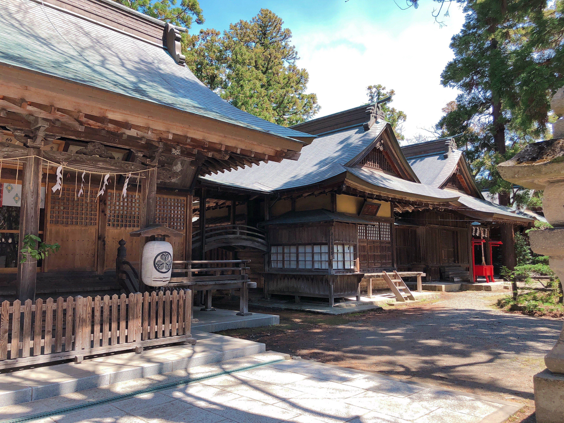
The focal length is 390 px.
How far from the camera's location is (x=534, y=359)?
6719 millimetres

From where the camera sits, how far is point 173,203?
10695 mm

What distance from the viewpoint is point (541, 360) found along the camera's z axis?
662cm

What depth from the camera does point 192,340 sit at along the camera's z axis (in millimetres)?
6750

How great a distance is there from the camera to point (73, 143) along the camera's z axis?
8.52 metres

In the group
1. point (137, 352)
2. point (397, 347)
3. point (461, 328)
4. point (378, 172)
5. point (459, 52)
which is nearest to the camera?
point (137, 352)

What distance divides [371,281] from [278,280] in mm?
3718

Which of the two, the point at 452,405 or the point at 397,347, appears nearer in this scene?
the point at 452,405

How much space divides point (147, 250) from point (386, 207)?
1160cm

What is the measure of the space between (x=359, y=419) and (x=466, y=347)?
190 inches

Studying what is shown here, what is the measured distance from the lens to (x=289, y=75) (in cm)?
3197

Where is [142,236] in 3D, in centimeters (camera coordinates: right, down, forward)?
(-246, 44, 698)

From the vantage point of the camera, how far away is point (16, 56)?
5207 mm

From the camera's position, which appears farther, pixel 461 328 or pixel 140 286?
pixel 461 328

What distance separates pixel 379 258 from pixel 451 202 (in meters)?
4.37

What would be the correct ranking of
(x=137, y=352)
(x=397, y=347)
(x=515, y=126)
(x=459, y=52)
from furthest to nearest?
(x=515, y=126) → (x=459, y=52) → (x=397, y=347) → (x=137, y=352)

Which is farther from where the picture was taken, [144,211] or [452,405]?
[144,211]

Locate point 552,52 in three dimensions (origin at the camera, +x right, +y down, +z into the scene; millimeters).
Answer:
(6903, -4064, 10062)

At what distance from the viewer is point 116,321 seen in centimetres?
580

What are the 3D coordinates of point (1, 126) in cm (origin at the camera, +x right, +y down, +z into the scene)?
(-476, -145, 670)

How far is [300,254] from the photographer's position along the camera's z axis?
1389cm

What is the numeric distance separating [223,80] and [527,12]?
2024 cm

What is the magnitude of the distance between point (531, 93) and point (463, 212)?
1072 cm
